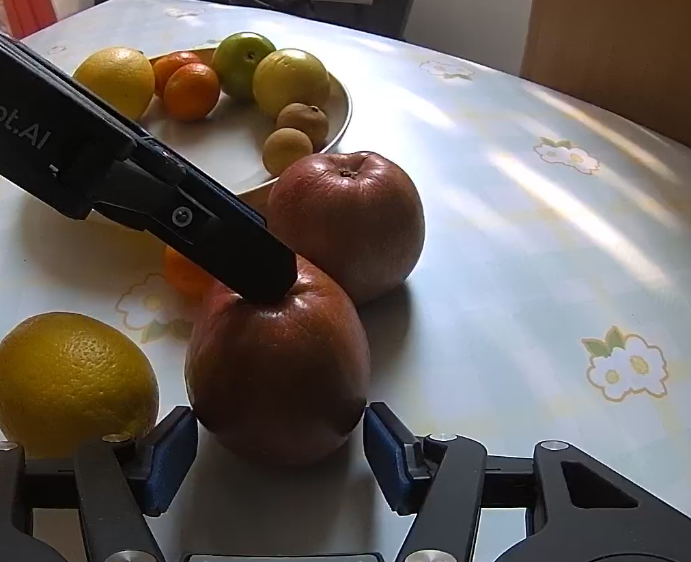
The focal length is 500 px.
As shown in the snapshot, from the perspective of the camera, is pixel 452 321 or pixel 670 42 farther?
pixel 670 42

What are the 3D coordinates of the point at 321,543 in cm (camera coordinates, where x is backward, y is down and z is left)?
(-15.0, 8.4, 0.6)

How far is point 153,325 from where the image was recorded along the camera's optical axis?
20.8 centimetres

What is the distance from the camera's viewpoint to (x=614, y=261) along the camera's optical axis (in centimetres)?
24.3

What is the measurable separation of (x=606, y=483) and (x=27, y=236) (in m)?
0.287

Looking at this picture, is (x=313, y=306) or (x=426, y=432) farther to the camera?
(x=426, y=432)

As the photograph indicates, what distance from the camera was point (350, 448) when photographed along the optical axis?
0.174 m

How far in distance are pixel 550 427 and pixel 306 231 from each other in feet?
0.391

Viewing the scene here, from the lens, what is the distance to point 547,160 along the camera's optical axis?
0.305m

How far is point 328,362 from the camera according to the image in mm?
125

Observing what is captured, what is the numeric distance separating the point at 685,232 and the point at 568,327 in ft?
0.440

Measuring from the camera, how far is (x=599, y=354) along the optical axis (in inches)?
8.01

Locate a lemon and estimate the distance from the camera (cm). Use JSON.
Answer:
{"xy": [115, 80], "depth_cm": 27.6}

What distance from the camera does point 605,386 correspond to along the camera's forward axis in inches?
7.60

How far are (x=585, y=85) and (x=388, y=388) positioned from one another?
1.195 ft

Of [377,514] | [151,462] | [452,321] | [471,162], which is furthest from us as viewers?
[471,162]

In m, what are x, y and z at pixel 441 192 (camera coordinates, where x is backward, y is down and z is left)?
(-0.276, -0.049, -0.053)

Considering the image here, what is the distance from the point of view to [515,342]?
0.208m
